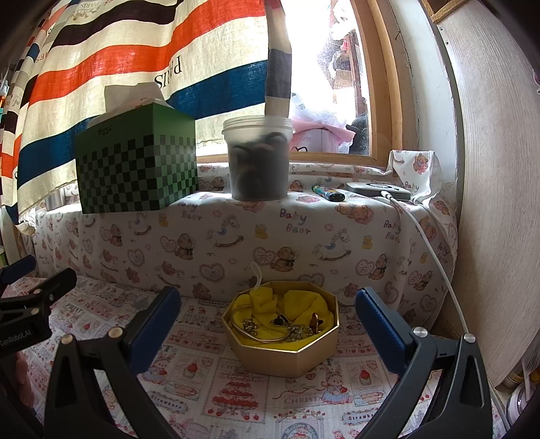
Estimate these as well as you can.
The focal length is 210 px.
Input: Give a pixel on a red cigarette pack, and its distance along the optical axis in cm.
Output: no red cigarette pack in this image
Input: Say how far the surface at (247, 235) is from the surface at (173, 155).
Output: 15.0cm
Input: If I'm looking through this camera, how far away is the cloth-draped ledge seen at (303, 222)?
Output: 23.3cm
